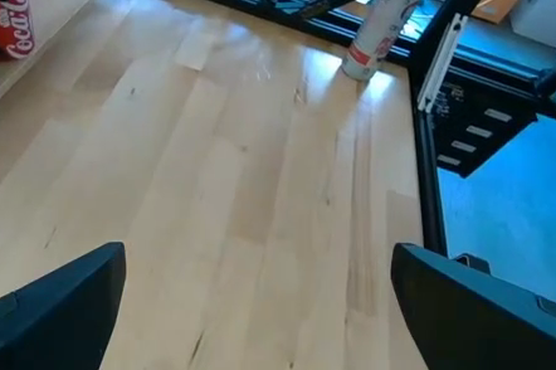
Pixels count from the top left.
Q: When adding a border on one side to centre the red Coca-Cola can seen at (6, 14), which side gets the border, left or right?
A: Left.
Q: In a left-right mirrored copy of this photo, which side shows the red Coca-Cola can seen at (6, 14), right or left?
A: Right.
